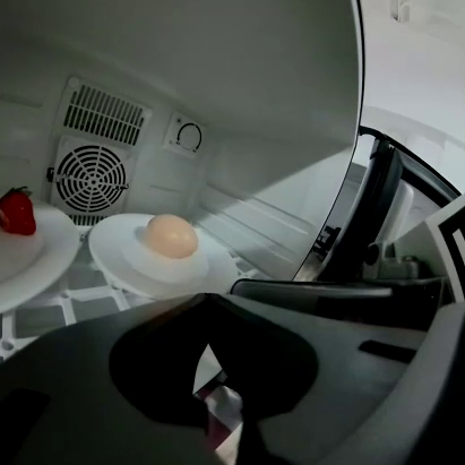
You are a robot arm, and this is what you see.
Query: Between the white plate at (x=123, y=268) and the round fan vent, which is nearer the lens?
Result: The white plate.
Query: In this image, is the brown egg narrower than 10 centimeters? Write 1 for yes and 0 for no.
Result: 1
Query: Can you measure the white plate at (x=123, y=268) to the round fan vent at (x=91, y=173), in centimeters?
Result: 11 centimeters.
